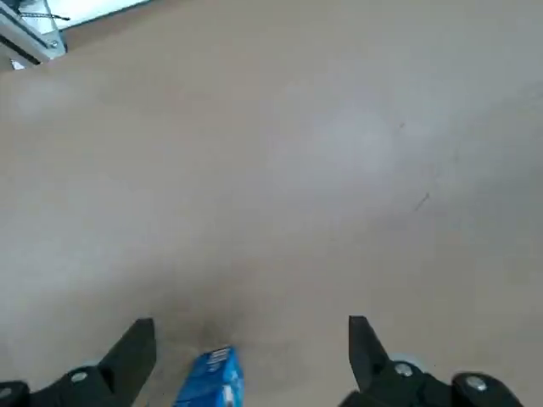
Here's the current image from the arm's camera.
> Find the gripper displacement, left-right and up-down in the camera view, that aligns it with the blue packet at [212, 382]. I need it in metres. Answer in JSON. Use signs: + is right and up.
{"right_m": -0.06, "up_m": -0.18}
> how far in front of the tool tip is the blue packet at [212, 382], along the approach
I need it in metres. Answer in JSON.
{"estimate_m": 0.20}
